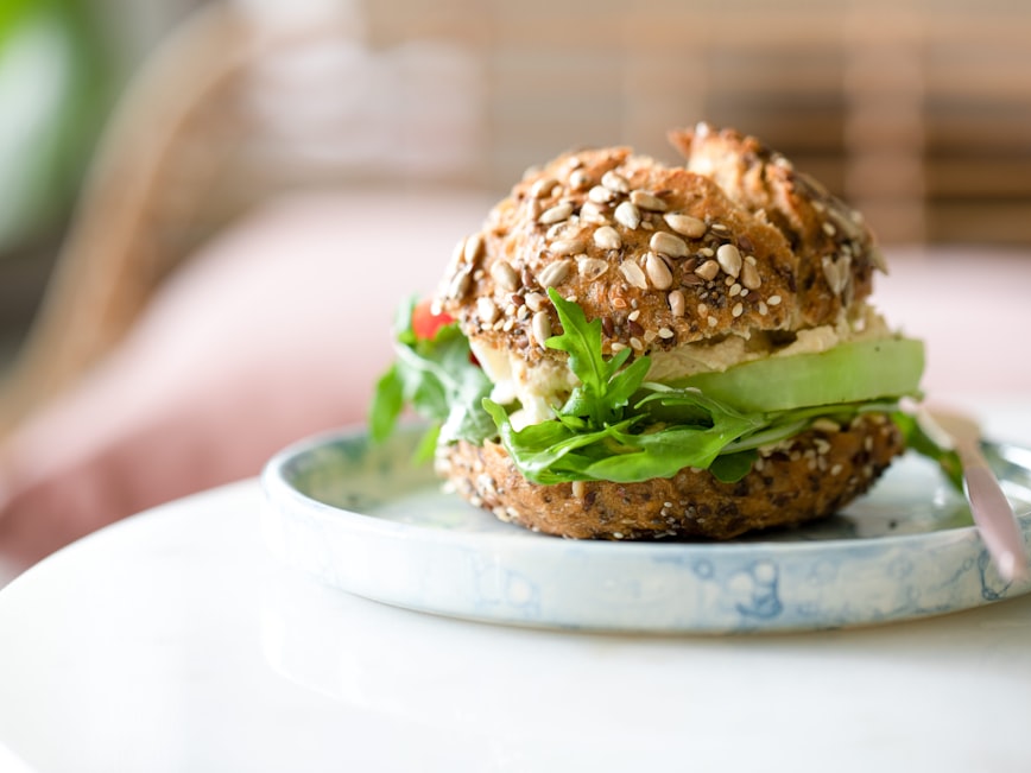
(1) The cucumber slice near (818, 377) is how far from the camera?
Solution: Looks like 49.4cm.
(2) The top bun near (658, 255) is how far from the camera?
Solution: Looks like 48.3cm.
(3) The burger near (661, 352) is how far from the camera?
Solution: Looks like 48.4cm.
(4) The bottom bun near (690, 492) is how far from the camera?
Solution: Looks like 48.0cm.
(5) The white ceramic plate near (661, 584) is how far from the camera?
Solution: Looks like 43.3cm.
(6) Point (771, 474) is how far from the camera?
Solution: Looks like 49.0cm.
